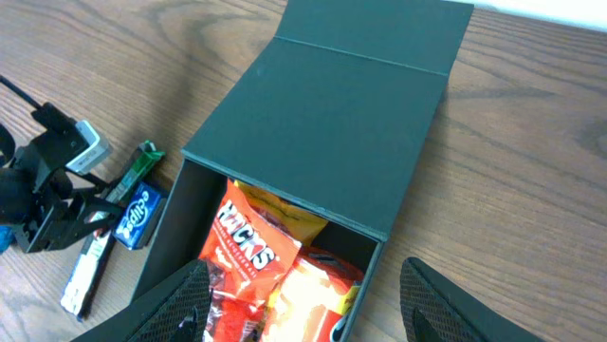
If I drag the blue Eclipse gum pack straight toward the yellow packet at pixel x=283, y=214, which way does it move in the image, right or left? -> right
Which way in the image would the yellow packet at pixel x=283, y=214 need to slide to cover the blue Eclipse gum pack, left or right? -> left
